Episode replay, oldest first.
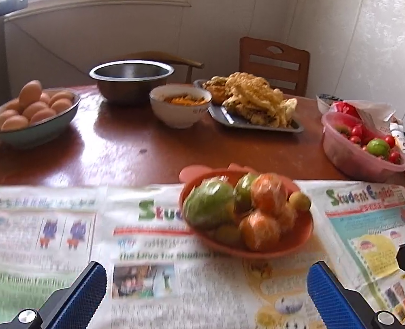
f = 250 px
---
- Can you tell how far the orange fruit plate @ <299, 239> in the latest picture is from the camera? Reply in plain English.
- Roughly 25.2 cm from the viewpoint.
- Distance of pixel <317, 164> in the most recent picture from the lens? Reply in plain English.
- About 43.1 cm.
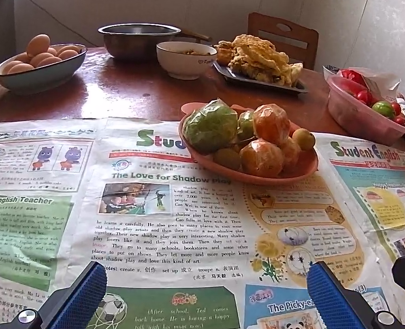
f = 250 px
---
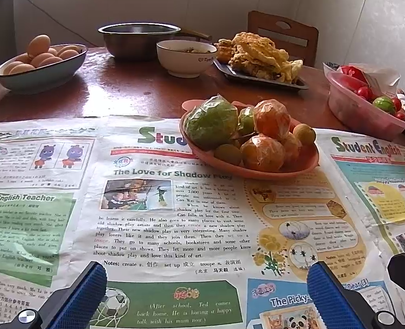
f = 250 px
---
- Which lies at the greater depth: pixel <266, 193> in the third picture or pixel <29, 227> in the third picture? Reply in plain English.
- Looks like pixel <266, 193> in the third picture.
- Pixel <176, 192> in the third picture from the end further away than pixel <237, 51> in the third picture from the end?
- no
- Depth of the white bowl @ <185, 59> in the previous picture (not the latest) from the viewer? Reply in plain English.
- It's roughly 40.1 cm from the lens.
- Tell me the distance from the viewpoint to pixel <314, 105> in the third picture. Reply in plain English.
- Looks like 46.1 cm.
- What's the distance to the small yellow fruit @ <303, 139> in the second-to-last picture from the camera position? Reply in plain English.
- It's roughly 26.5 cm from the lens.
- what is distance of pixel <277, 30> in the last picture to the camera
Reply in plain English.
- Around 109.3 cm.
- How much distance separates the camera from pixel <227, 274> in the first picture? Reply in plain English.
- Maybe 22.5 cm.
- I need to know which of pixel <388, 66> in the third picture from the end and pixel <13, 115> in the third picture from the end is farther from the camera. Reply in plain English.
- The farther one is pixel <388, 66> in the third picture from the end.
